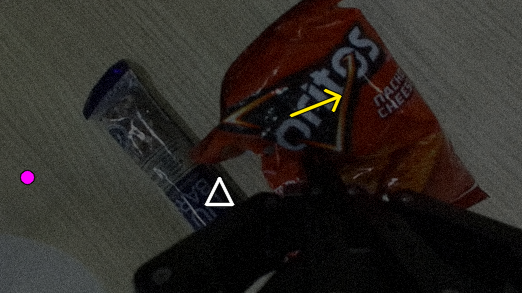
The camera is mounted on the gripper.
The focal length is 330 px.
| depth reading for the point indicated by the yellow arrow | 14.4 cm. |
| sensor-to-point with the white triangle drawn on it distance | 20.4 cm. |
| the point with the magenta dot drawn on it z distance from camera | 24.8 cm. |
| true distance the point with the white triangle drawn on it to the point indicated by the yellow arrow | 9.9 cm. |
